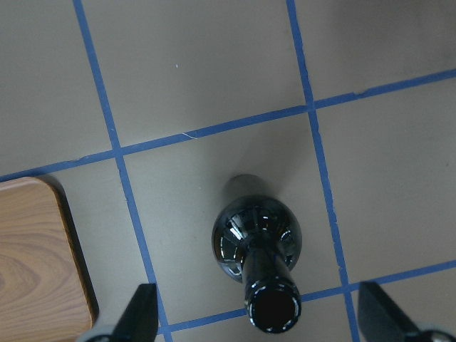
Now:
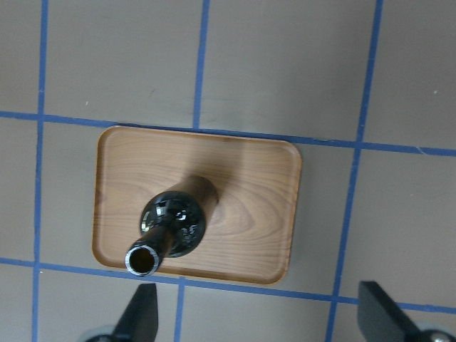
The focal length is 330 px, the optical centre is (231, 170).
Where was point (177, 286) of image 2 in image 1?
out of view
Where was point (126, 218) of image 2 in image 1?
out of view
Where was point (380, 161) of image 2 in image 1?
[149, 161]
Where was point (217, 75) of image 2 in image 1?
out of view
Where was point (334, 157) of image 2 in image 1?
[97, 174]
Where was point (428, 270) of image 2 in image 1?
hidden
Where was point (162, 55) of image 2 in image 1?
out of view
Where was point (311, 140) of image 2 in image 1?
[63, 164]
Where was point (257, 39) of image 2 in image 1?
out of view
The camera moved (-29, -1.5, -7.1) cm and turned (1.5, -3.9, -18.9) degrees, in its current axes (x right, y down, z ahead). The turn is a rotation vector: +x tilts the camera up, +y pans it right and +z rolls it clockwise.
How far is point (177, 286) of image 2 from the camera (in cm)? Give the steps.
Match in image 1: out of view, so can't triangulate
Depth by eye ≈ 53.2 cm
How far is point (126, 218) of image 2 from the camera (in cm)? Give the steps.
Match in image 1: out of view, so can't triangulate
Depth by eye ≈ 52.4 cm
